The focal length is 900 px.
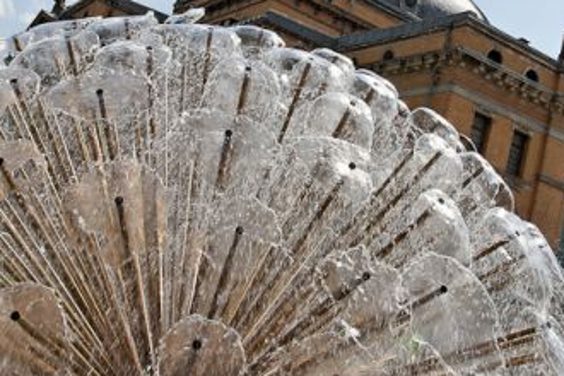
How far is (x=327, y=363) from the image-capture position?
567 centimetres

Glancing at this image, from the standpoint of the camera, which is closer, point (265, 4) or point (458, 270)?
point (458, 270)

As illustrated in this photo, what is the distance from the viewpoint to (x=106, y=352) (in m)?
5.61

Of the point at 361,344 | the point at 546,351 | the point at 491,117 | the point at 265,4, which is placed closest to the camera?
the point at 361,344

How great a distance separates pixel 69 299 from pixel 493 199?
14.6 feet

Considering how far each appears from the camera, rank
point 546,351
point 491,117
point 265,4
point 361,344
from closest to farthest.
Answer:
1. point 361,344
2. point 546,351
3. point 491,117
4. point 265,4

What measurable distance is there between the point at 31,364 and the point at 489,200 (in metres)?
4.74

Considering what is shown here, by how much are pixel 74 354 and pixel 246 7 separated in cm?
3761

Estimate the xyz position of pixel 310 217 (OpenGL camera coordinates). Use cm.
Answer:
(20, -21, -638)

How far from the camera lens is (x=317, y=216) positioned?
637cm

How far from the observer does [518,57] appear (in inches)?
1204

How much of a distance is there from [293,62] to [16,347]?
3.67 meters

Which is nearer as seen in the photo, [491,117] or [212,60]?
[212,60]

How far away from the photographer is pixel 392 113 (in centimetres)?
835

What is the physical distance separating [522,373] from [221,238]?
270 centimetres

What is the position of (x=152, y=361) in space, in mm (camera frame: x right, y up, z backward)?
(-762, -1025, -5465)

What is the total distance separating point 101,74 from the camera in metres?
6.71

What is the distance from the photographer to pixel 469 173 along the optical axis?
8633mm

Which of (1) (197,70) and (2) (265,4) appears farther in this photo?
(2) (265,4)

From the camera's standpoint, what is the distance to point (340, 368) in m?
5.66

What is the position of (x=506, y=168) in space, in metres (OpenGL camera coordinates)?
(7.63, 0.66, -30.35)

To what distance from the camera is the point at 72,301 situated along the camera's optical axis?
18.9ft

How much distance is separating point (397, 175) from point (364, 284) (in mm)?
1653
